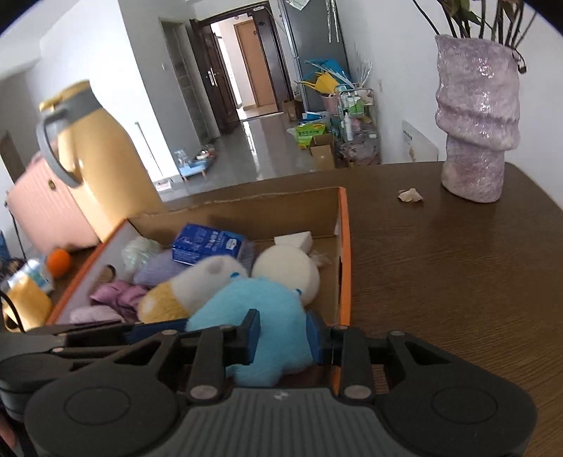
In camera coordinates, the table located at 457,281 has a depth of 0.230 m.
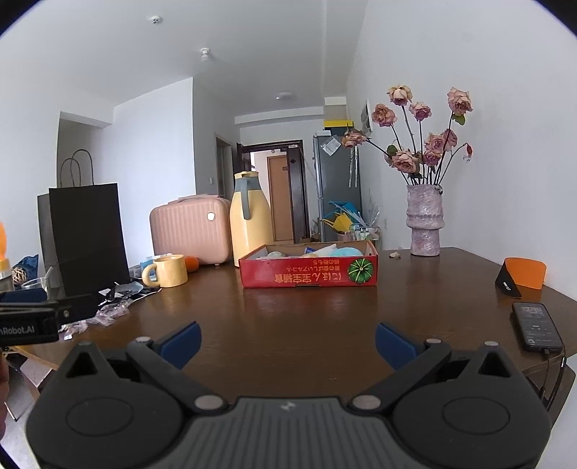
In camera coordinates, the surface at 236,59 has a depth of 2.440 m.
